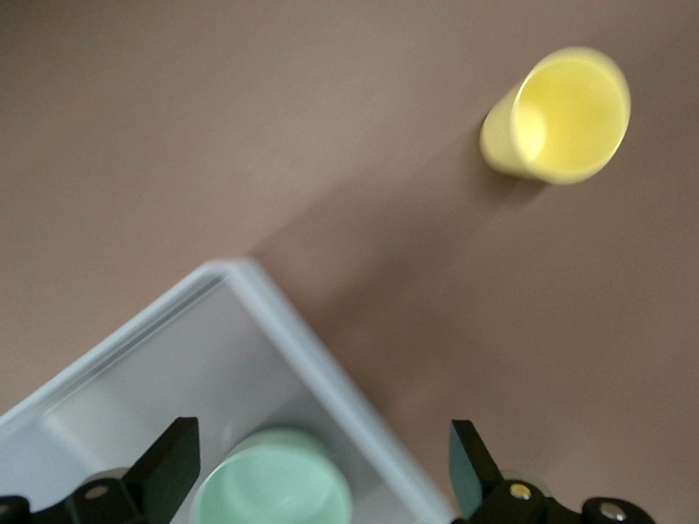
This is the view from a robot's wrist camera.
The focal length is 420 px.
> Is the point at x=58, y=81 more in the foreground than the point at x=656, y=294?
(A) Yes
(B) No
A
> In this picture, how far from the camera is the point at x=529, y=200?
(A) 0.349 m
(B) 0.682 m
A
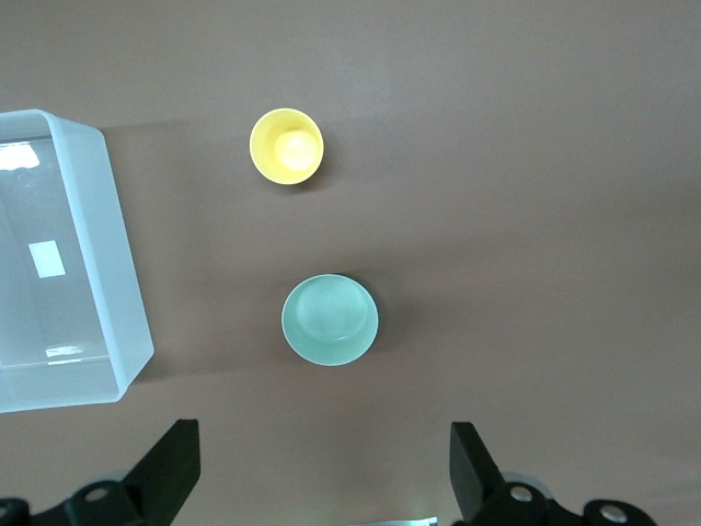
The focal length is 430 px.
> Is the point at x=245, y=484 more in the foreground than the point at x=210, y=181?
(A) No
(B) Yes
A
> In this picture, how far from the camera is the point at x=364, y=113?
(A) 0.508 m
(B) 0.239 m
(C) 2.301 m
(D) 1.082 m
A
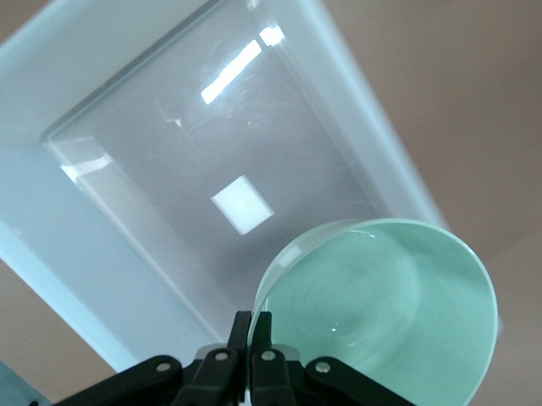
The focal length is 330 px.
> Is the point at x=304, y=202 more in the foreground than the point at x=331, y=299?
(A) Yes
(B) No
B
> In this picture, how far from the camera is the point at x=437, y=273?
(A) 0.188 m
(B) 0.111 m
A
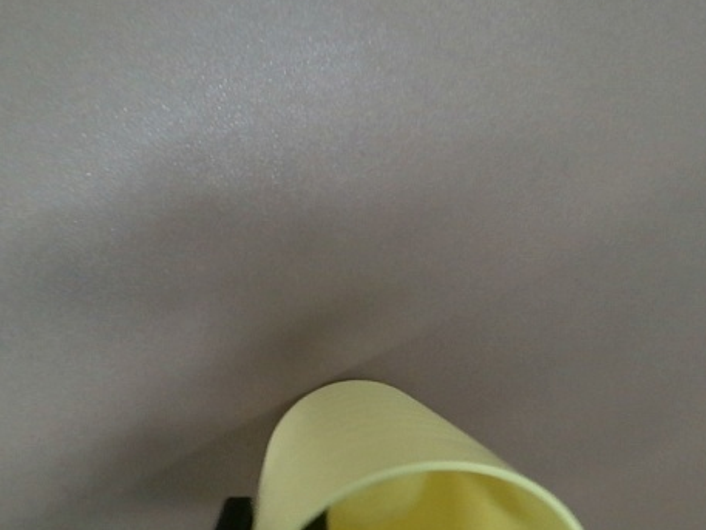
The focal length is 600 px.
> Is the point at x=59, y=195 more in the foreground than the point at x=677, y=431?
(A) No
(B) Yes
B
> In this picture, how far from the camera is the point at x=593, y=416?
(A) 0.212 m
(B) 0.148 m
A
